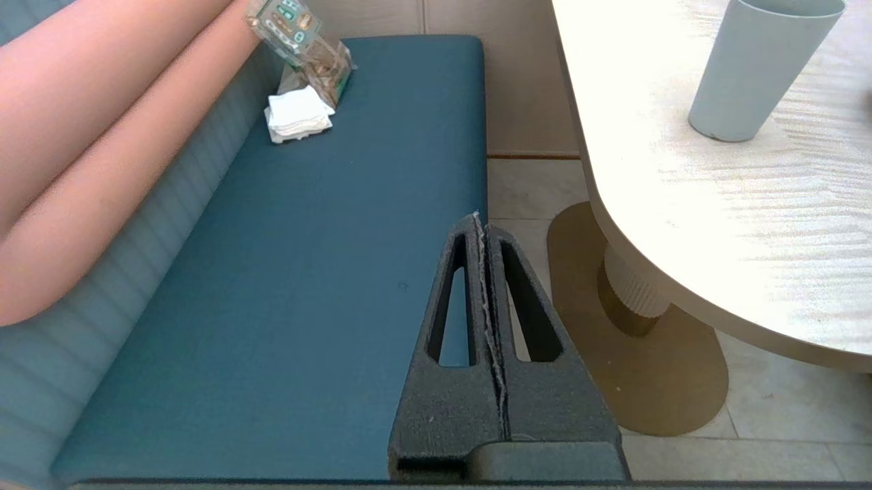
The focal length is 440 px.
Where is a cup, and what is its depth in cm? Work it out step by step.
Location: (773, 31)
Edges: (719, 29), (792, 81)
Size in pixels = sqrt((792 - 719)^2 + (81 - 29)^2) = 90 px
True size ≈ 7.3 cm
Distance from the camera = focal length * true size / size in pixels = 440 * 7.3 / 90 = 35.7 cm
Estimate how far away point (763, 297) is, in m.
0.29
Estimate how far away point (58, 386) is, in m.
0.53
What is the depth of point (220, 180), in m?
0.86
